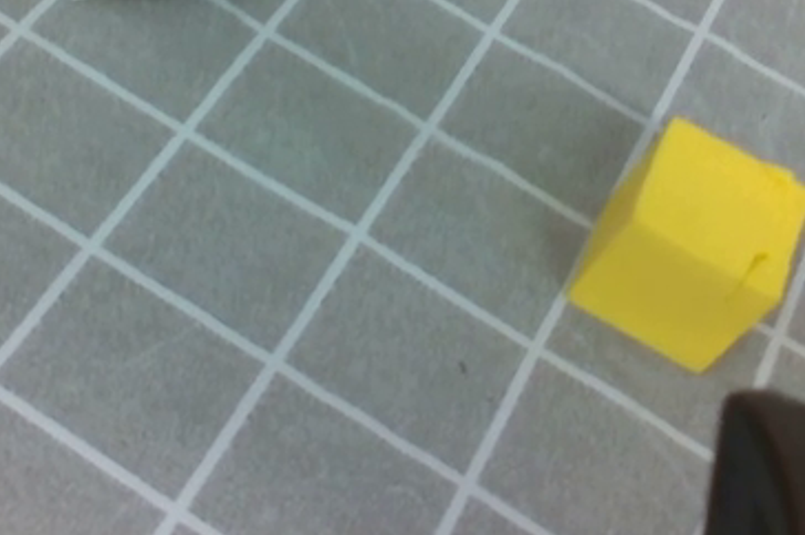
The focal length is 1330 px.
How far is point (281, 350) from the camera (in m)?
0.290
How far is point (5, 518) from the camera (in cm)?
26.0
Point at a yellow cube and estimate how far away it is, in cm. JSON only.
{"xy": [686, 242], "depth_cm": 28.5}
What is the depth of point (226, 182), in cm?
31.1
